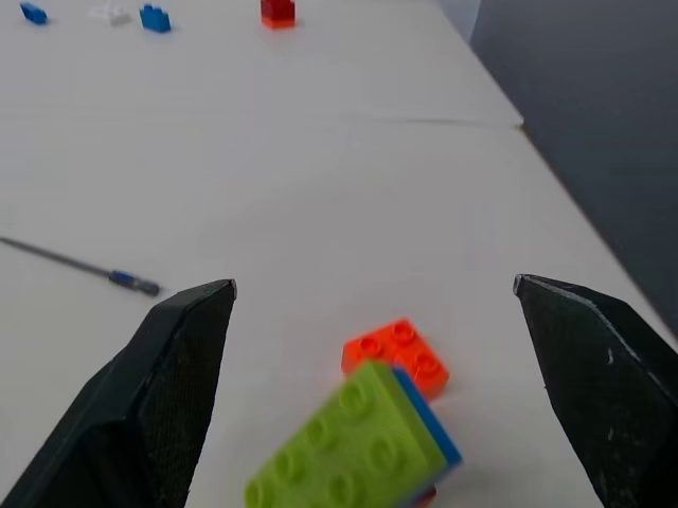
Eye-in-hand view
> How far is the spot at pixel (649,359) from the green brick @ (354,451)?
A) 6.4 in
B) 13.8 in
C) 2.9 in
C
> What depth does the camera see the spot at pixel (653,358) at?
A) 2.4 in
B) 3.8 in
A
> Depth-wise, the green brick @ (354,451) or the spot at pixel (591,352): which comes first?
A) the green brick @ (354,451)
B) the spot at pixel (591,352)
B
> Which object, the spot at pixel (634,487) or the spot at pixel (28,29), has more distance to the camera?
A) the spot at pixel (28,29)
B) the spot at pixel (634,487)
A
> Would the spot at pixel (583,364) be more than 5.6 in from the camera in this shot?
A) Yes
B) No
B
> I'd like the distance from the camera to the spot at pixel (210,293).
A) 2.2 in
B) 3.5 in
B
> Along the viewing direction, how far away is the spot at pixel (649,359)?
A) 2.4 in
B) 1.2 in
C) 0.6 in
A
